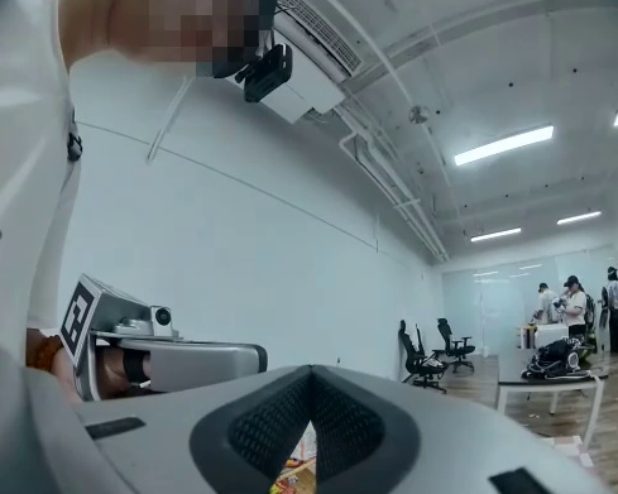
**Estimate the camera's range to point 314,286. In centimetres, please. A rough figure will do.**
The camera is 155 cm from point 314,286.

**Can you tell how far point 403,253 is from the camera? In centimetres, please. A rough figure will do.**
About 318 cm.

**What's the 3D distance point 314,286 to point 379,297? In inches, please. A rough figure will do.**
Close to 46 in.

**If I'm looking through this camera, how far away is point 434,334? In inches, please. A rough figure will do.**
148 in or so.

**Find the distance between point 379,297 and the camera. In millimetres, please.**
About 2270 mm from the camera.

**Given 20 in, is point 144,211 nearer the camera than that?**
No

